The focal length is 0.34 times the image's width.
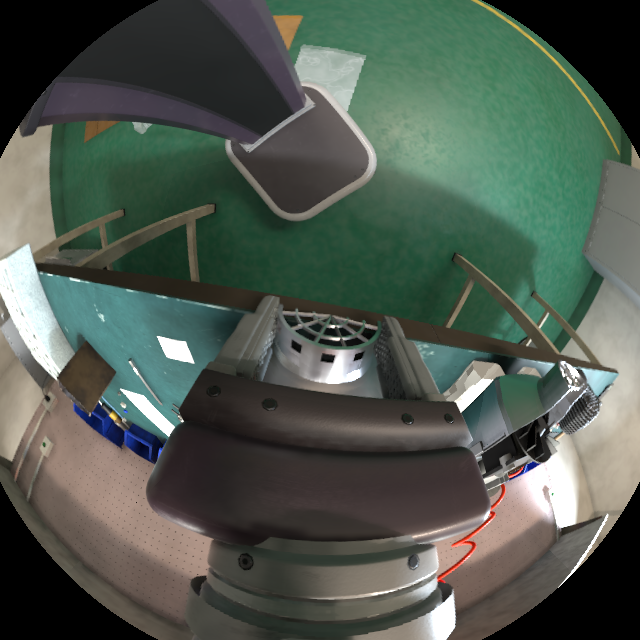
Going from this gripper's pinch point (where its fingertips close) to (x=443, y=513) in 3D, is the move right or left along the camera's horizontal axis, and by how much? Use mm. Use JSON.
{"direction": "right", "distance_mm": 24}

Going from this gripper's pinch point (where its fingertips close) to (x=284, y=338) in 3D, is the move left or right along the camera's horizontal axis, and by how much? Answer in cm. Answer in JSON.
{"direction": "left", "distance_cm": 2.9}

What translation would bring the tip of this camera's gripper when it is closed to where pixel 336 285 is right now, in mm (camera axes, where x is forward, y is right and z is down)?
(924, 77, -176)

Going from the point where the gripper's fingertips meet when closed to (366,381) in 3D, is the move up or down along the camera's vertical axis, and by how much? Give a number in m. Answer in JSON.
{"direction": "down", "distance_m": 0.040}

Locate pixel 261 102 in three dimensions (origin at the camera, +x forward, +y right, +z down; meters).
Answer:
(0.287, -0.128, -0.475)

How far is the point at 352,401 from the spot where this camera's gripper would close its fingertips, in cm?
9.2

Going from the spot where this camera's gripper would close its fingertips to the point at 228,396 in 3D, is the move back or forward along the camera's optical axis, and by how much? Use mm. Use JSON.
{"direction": "back", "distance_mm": 96}

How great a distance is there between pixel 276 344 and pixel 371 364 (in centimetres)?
7.1

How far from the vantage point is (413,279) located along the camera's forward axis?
1025 mm

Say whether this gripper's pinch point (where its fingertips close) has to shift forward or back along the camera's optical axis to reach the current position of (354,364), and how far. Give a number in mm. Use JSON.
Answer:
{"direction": "back", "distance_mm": 20}

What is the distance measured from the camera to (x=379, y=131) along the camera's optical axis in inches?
24.63

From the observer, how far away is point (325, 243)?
951 mm

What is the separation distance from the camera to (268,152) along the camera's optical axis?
0.527 metres

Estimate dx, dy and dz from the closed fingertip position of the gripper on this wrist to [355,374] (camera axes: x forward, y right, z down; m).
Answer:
(-0.013, 0.017, 0.034)

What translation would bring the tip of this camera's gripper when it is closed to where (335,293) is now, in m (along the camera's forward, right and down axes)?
(0.951, 0.073, -0.139)

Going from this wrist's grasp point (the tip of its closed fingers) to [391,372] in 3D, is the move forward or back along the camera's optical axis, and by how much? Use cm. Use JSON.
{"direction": "back", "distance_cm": 3.7}

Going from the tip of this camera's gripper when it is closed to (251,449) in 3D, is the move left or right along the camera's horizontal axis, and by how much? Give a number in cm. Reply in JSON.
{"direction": "left", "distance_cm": 2.3}

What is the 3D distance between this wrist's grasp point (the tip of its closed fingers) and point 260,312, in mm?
52

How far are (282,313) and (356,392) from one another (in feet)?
0.236

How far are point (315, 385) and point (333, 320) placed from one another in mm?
45
